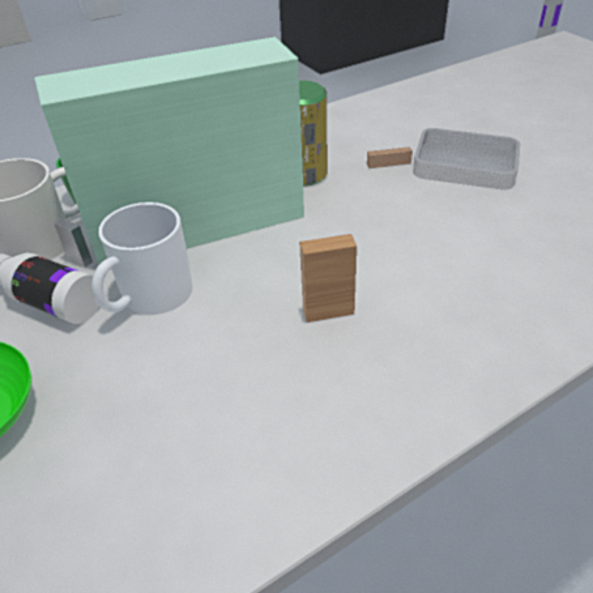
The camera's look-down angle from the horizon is 43 deg.
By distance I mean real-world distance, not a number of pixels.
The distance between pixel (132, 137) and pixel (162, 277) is 5.6in.
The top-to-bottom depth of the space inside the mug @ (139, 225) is 3.4in.
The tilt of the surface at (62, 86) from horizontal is 0 deg.
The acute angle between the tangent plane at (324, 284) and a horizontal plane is 90 deg.
